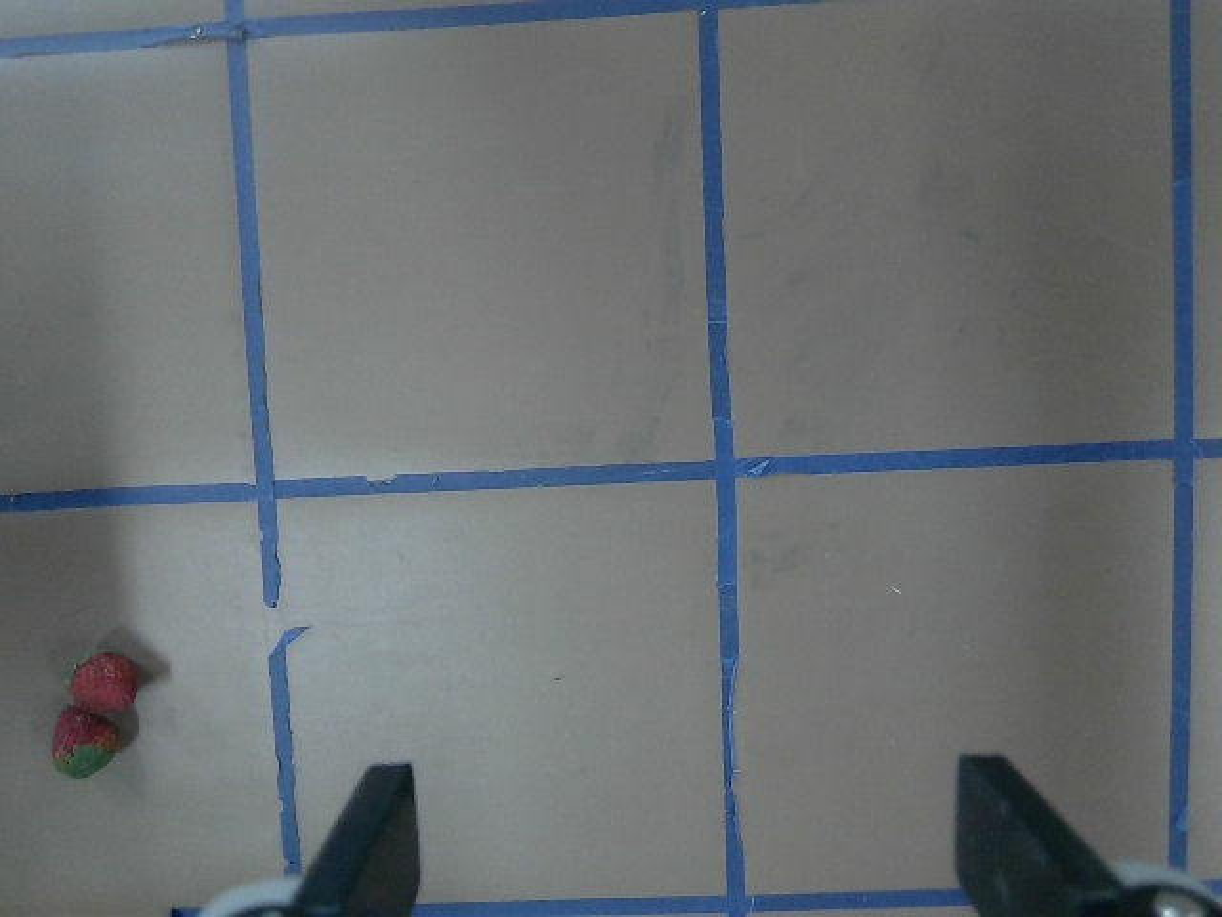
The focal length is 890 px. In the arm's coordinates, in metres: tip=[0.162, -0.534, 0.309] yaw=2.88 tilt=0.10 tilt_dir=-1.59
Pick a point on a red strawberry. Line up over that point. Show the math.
Red strawberry: pixel (86, 744)
Spot straight below the gripper: (657, 563)
Gap right in the image ≈ -0.300 m
Gap up in the image ≈ -0.086 m
Image right, in the arm's axes = (cos(yaw), sin(yaw)) = (cos(2.88), sin(2.88)) = (-0.966, 0.259)
Image up, in the arm's axes = (-sin(yaw), cos(yaw)) = (-0.259, -0.966)
Move = gap right × image right + gap up × image up = -0.300 × (-0.966, 0.259) + (-0.086) × (-0.259, -0.966) = (0.312, 0.005) m
Goal = tip + move = (0.162, -0.534) + (0.312, 0.005) = (0.474, -0.529) m
Distance to move = √(0.312² + 0.005²) = 0.312 m
Lined up already (within 0.02 m)? 0.312 ≥ 0.02, so no
